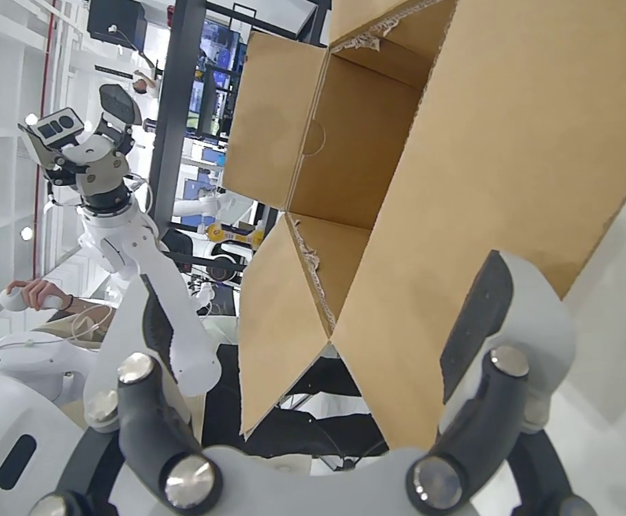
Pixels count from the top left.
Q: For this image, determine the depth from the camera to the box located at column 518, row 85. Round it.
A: 0.13 meters
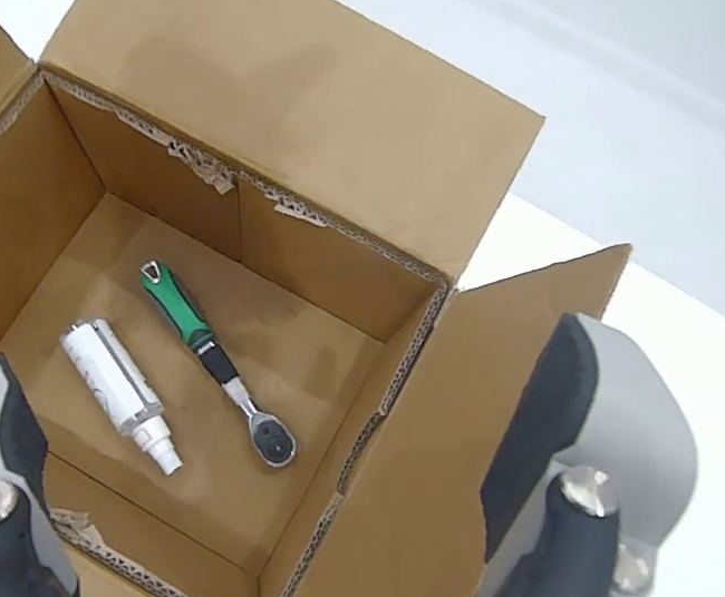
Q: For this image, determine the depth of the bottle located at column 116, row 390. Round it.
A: 0.40 meters
